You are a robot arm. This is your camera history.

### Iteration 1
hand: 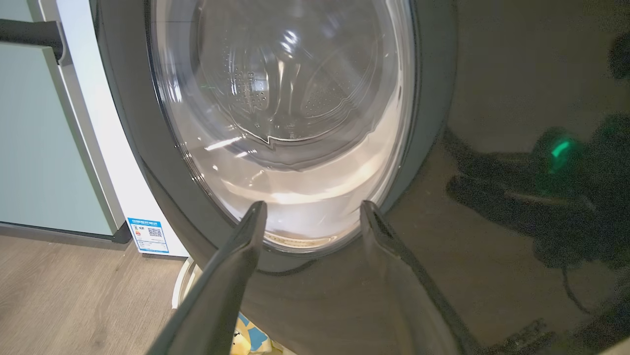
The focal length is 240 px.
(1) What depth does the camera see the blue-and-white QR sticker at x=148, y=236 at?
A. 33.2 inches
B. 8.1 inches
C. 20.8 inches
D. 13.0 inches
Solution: C
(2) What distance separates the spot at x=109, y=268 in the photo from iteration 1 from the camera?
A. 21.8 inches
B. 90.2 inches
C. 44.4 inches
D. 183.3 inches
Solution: A

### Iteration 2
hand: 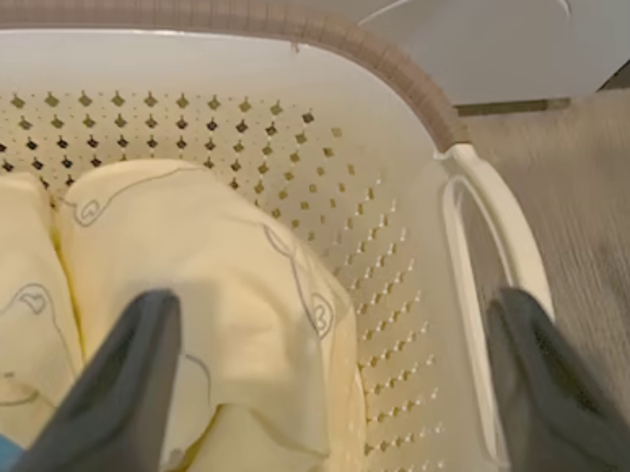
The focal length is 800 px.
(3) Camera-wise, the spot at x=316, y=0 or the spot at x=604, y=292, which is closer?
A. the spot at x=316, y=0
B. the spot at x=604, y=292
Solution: A
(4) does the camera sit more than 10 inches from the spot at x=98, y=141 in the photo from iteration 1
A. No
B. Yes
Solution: B
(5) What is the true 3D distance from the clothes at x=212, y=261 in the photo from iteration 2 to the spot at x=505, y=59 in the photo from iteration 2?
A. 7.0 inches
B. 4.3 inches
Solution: A
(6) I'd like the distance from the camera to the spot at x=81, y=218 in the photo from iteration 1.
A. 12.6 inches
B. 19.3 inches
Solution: B
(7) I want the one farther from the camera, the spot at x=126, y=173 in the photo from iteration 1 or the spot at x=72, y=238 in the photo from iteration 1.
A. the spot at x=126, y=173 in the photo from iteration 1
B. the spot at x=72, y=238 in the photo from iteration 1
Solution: B
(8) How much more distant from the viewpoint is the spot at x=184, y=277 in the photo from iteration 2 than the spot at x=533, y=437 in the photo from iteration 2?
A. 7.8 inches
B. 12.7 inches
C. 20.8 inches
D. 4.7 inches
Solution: A
